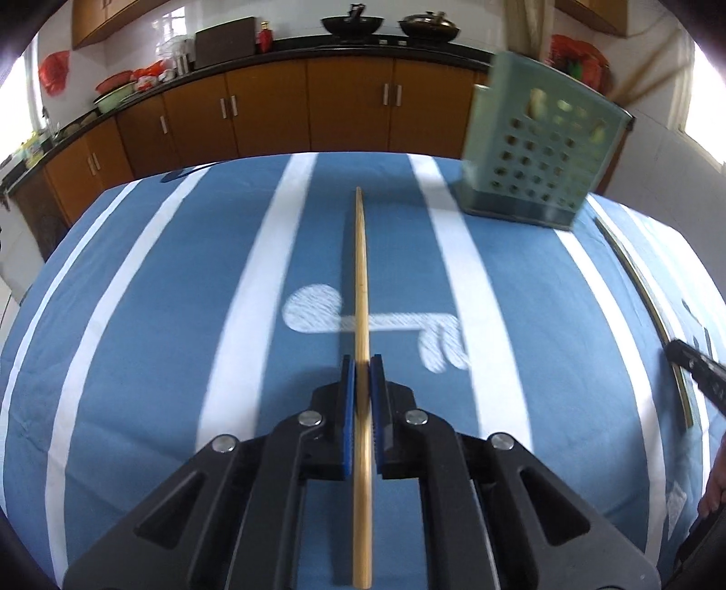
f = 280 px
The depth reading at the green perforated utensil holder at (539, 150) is 162 millimetres.
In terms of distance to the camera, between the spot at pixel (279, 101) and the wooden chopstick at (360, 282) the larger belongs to the spot at pixel (279, 101).
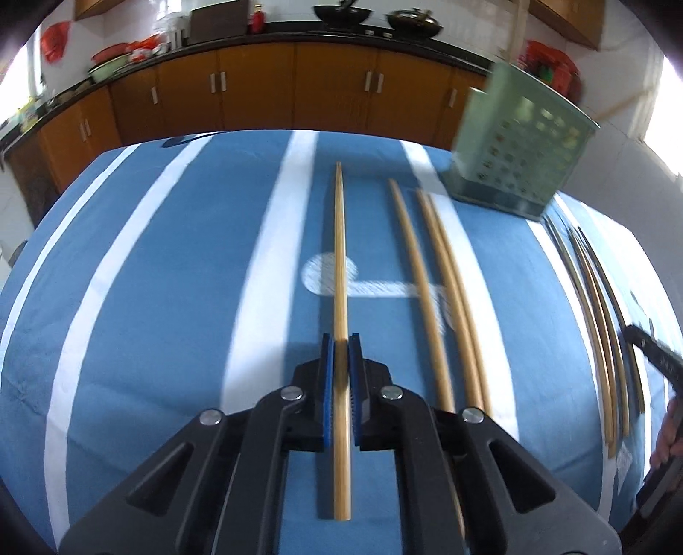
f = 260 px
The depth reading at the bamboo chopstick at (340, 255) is 159 millimetres.
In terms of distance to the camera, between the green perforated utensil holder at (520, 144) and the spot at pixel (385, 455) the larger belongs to the green perforated utensil holder at (520, 144).
